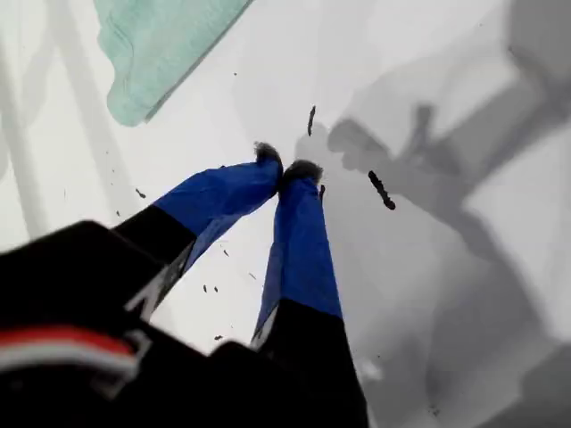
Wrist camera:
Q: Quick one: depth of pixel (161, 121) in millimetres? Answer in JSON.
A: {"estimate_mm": 258}
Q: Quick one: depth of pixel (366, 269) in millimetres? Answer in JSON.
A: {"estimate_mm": 183}
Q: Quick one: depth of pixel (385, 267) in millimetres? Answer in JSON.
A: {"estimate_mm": 177}
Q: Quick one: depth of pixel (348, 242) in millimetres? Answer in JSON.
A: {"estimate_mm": 187}
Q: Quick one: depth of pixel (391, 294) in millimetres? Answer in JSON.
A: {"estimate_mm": 178}
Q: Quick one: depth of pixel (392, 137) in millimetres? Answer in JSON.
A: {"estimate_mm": 167}
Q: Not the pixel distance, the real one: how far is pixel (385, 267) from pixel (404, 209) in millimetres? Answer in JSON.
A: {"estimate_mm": 26}
